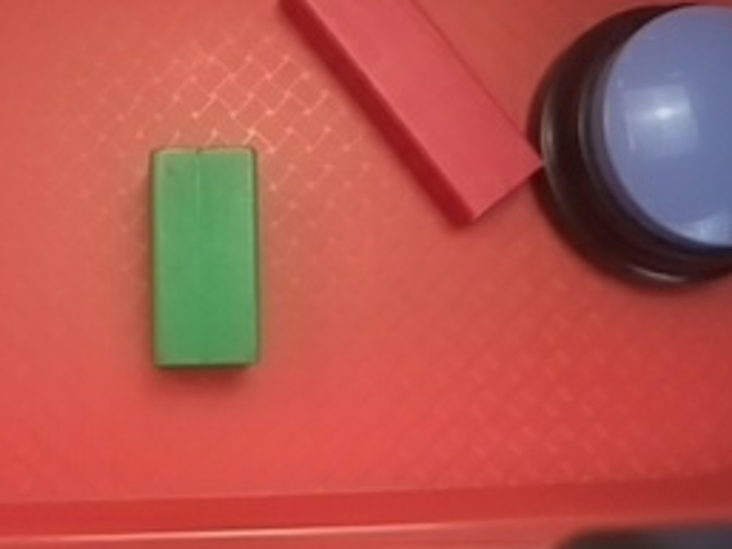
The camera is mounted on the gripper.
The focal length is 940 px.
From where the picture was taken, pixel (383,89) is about 28.8 centimeters away.
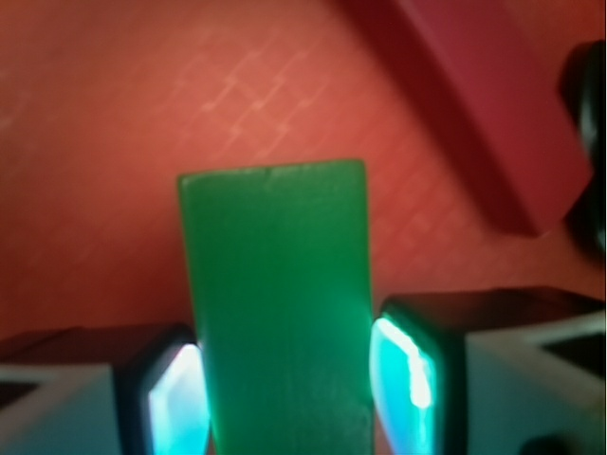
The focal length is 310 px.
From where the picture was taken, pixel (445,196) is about 8.7 centimeters away.
